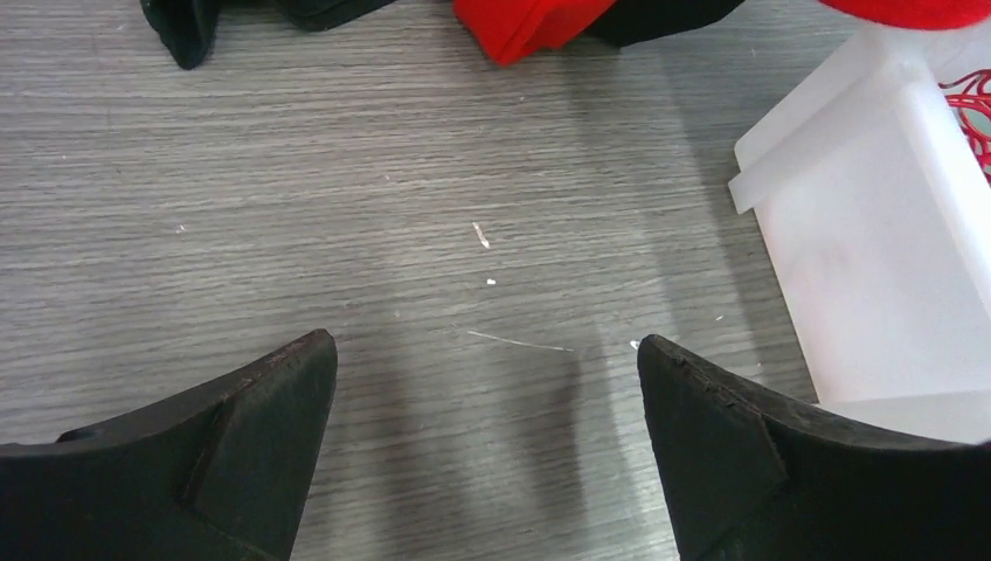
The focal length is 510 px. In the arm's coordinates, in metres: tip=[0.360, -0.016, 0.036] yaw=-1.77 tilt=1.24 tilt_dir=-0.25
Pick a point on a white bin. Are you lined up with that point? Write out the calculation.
White bin: at (861, 184)
Spot straight below the gripper: (478, 360)
Gap right in the picture ≈ 0.106 m
Gap up in the picture ≈ 0.042 m
Picture right, in the arm's axes = (cos(yaw), sin(yaw)) = (cos(-1.77), sin(-1.77)) = (-0.198, -0.980)
Picture up, in the arm's axes = (-sin(yaw), cos(yaw)) = (0.980, -0.198)
Move = gap right × picture right + gap up × picture up = 0.106 × (-0.198, -0.980) + 0.042 × (0.980, -0.198) = (0.020, -0.112) m
New position = tip + move = (0.360, -0.016) + (0.020, -0.112) = (0.380, -0.128) m
Length of the move = √(0.020² + (-0.112)²) = 0.114 m
Lined up (within 0.02 m)? 0.114 ≥ 0.02, so no
